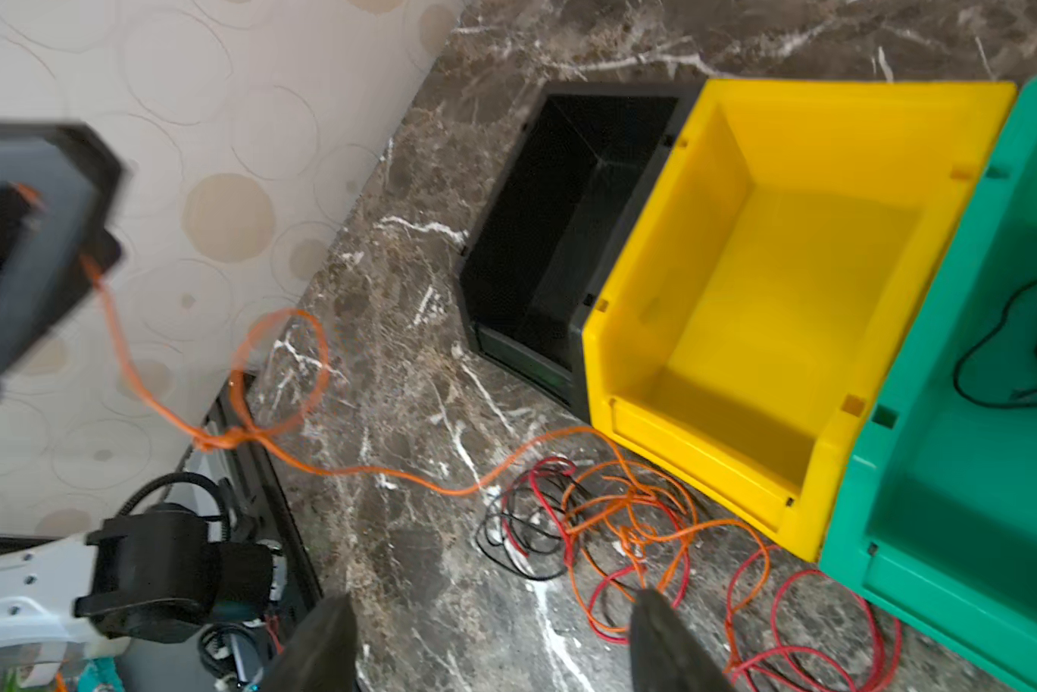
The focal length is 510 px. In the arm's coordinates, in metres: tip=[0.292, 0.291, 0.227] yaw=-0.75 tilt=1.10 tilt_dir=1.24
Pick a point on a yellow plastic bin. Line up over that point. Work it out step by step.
Yellow plastic bin: at (849, 92)
Going straight down, the gripper lands at: (765, 615)
Offset right in the picture ~ 0.097 m
Offset up in the picture ~ 0.183 m
Picture right, in the arm's axes = (cos(yaw), sin(yaw)) = (cos(-0.75), sin(-0.75)) = (0.732, -0.682)
Picture up, in the arm's axes = (-sin(yaw), cos(yaw)) = (0.682, 0.732)
Move = offset right * picture right + offset up * picture up = 0.097 * (0.732, -0.682) + 0.183 * (0.682, 0.732) = (0.196, 0.068) m
New position = tip + move = (0.292, 0.291) + (0.196, 0.068) = (0.488, 0.359) m
Distance to move = sqrt(0.196**2 + 0.068**2) = 0.207 m
Already lined up (within 0.02 m)? 0.207 >= 0.02, so no
